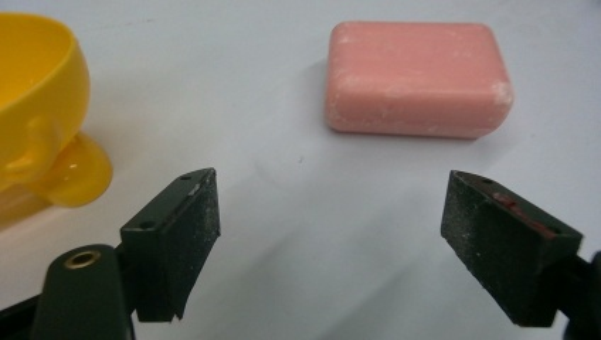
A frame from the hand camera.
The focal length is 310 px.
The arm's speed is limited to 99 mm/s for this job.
**How far is the point at (x=64, y=160) from me, looking through this camera? Answer in centimetres.**
12.5 centimeters

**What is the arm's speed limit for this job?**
99 mm/s

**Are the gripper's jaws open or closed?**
Open

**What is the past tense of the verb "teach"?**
Taught

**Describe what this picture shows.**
Two dark gripper jaws are over a pale surface, with a pink bar of soap beyond them and part of a yellow cup-like dish on the left.

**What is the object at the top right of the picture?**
A pink bar of soap

